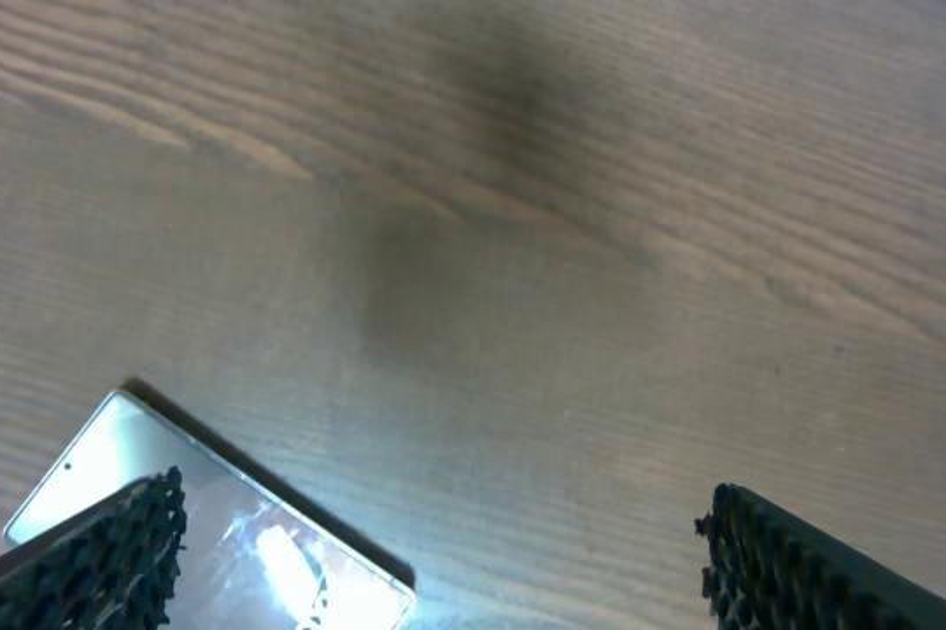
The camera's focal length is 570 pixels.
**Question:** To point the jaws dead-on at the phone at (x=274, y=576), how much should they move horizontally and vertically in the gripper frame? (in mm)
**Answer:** Shift 79 mm left and 139 mm down.

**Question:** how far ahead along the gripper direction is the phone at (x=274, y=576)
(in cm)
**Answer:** Looks like 10.1 cm.

